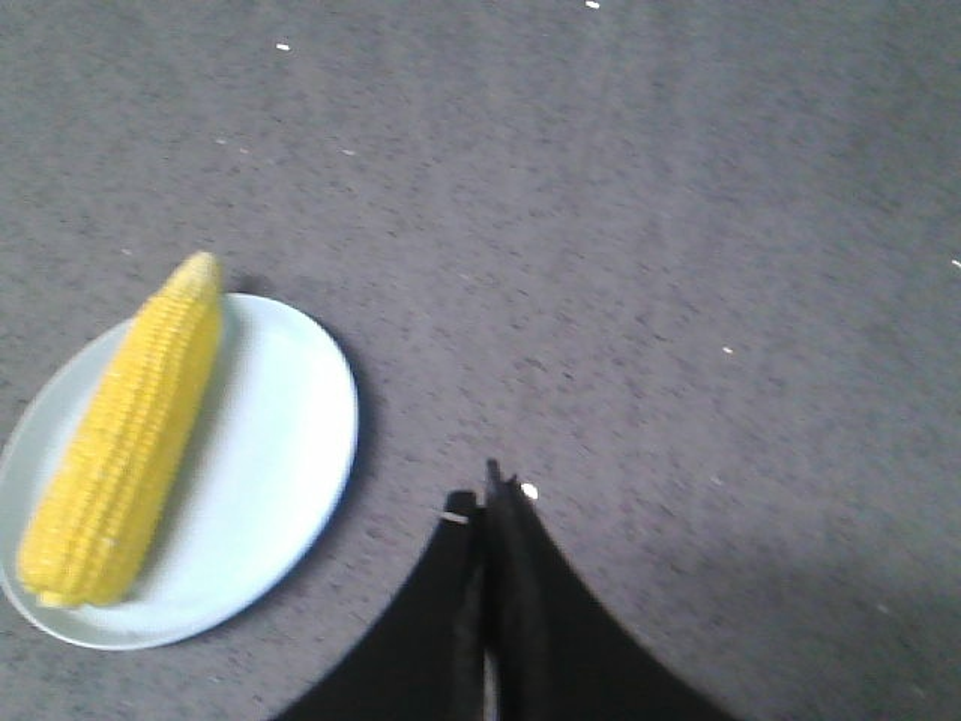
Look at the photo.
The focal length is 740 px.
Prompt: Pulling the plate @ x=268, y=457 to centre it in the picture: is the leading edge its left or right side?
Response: right

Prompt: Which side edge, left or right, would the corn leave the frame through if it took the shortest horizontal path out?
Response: left

